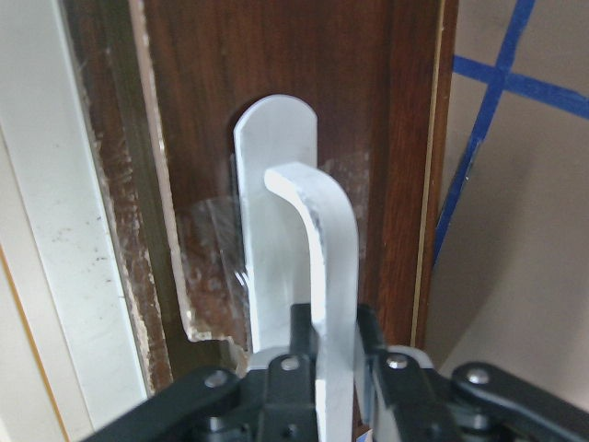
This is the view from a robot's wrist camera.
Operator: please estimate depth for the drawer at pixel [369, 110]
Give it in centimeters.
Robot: 19.9 centimeters
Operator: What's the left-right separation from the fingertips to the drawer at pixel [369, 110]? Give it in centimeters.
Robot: Right: 1.9 centimeters
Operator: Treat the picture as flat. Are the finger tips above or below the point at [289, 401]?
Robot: Above
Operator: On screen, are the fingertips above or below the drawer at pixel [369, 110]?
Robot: Below
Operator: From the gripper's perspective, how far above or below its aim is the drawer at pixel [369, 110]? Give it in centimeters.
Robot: Up: 7.9 centimeters
